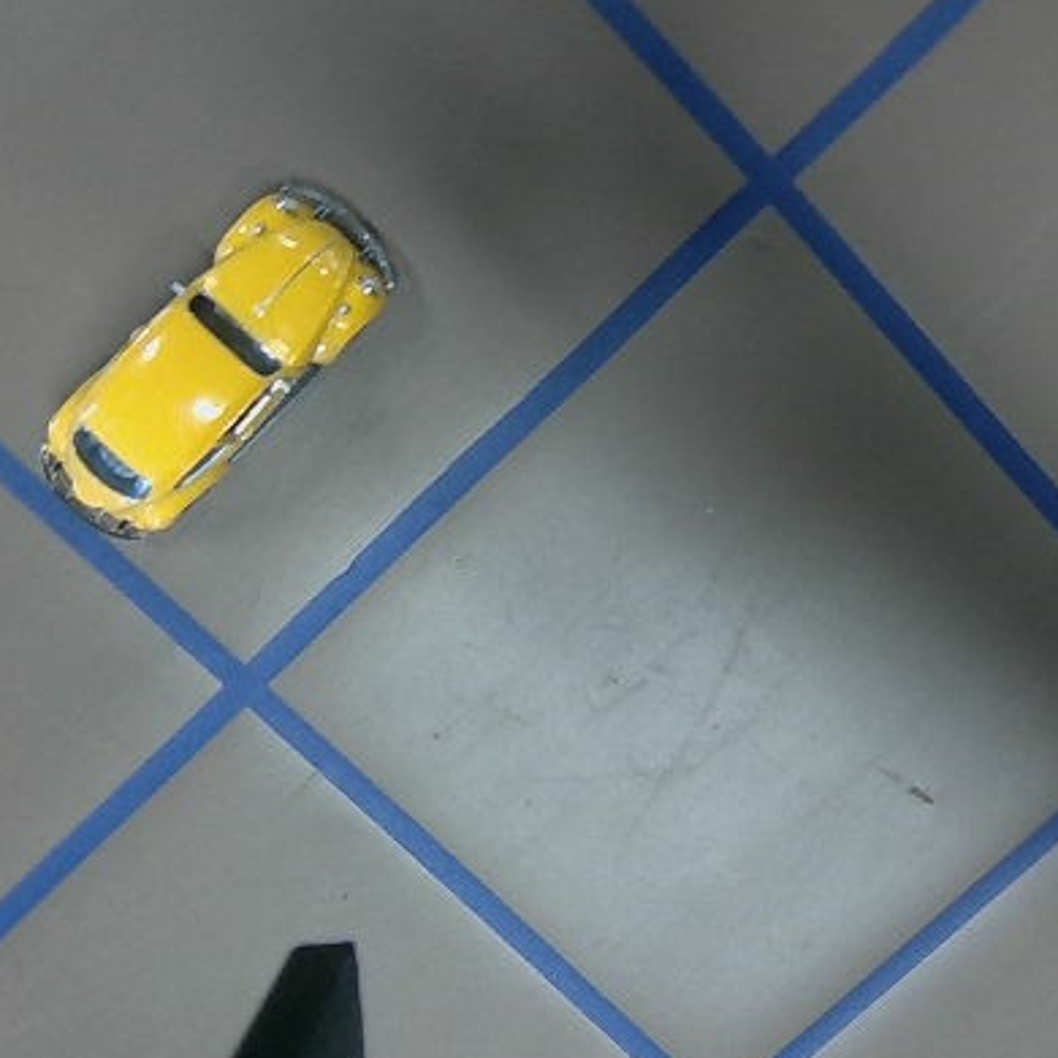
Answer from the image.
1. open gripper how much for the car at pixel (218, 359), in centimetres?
4.5 cm
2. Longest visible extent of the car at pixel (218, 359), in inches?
4.8 in
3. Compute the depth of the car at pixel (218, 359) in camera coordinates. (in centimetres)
36.2 cm
